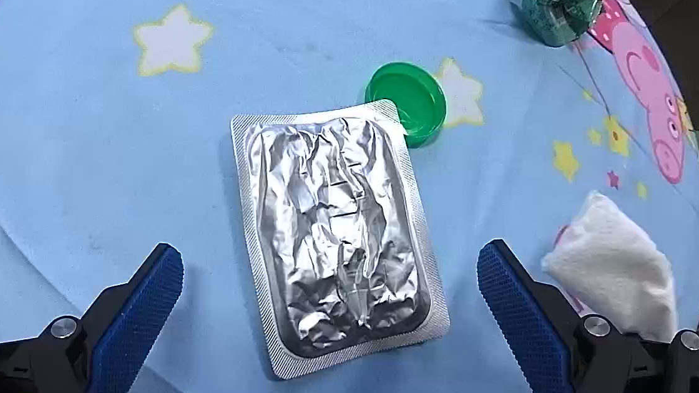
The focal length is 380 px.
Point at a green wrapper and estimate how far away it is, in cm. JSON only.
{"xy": [548, 9], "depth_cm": 20.8}
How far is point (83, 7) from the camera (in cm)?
15.0
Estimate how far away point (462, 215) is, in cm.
15.9
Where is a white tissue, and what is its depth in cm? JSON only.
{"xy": [604, 259], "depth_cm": 11.5}
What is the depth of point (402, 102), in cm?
16.7
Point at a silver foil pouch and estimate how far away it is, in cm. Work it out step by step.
Position in the image: (334, 220)
Endpoints: (248, 250), (422, 210)
Size in pixels = √((422 − 248)² + (250 − 210)²) = 179 px
Physical size ≈ 6.2 cm
Distance from the camera = focal length × physical size / size in pixels = 380 × 6.2 / 179 = 13.2 cm
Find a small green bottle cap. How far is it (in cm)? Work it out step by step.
Position in the image: (420, 101)
Endpoints: (380, 68), (437, 129)
Size in pixels = √((437 − 380)² + (129 − 68)²) = 83 px
Physical size ≈ 3.7 cm
Distance from the camera = focal length × physical size / size in pixels = 380 × 3.7 / 83 = 16.9 cm
